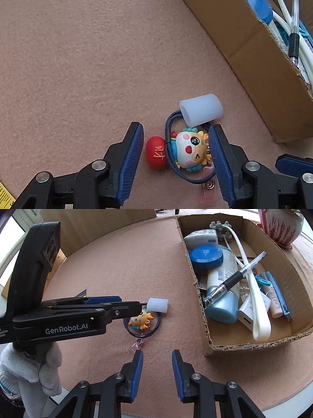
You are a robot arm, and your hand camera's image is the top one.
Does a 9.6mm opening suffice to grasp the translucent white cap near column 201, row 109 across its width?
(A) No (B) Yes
(A) No
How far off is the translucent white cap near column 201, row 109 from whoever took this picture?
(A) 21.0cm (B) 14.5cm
(B) 14.5cm
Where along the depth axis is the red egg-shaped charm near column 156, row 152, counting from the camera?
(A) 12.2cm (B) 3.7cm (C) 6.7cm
(A) 12.2cm
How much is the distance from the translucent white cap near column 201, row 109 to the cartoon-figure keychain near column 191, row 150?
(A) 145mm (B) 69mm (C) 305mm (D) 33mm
(D) 33mm
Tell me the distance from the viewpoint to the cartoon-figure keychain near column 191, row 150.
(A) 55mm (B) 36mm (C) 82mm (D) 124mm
(D) 124mm
